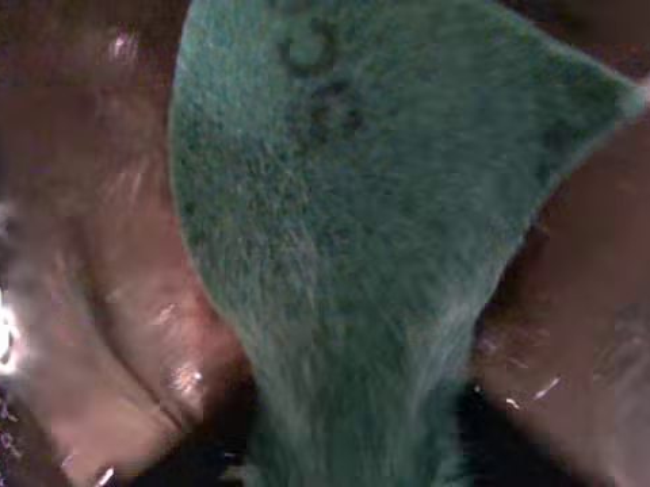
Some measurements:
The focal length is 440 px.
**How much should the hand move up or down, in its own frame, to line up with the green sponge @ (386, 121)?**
Shift 5.7 cm up.

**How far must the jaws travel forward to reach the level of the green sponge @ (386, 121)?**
Close to 1.0 cm.

